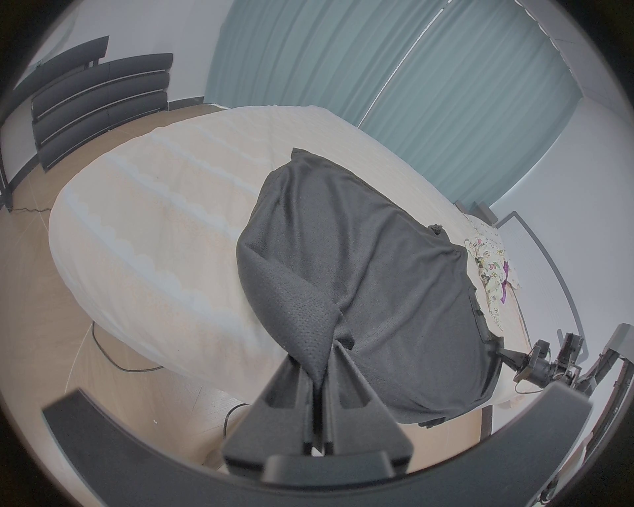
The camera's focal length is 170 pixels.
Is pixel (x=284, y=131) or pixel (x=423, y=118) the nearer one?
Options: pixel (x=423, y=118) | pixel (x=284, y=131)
pixel (x=284, y=131)
